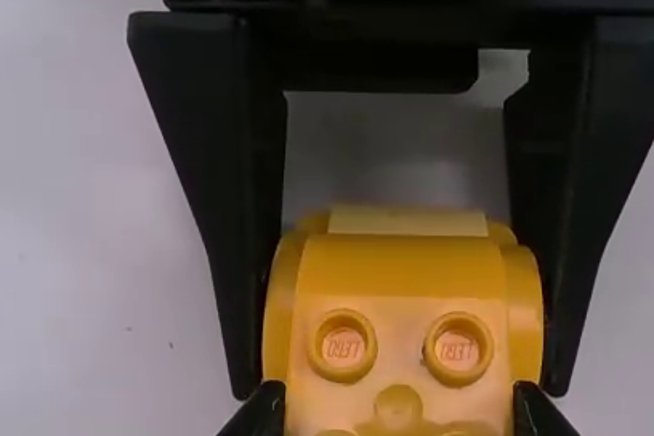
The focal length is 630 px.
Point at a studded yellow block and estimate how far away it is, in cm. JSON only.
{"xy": [398, 355], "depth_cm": 9.0}
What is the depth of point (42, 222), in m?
0.162
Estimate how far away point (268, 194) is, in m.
0.124
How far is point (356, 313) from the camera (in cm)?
9.0
